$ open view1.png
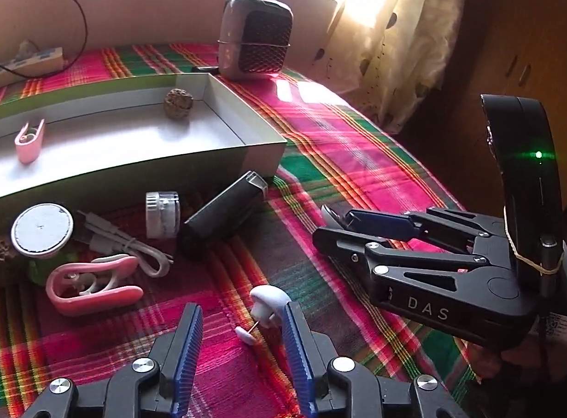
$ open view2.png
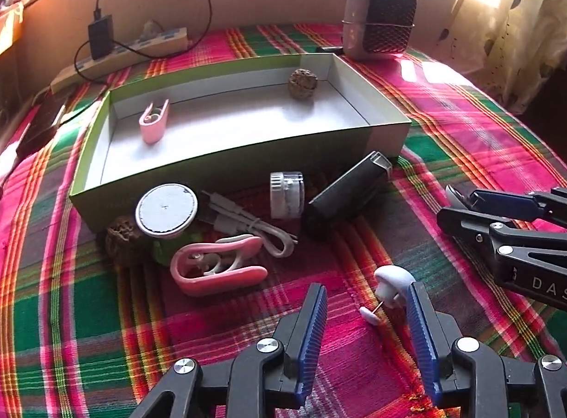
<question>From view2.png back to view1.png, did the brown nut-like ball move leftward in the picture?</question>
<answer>yes</answer>
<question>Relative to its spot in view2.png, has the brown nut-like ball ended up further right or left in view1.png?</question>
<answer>left</answer>
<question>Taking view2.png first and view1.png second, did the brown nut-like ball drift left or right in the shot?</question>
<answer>left</answer>
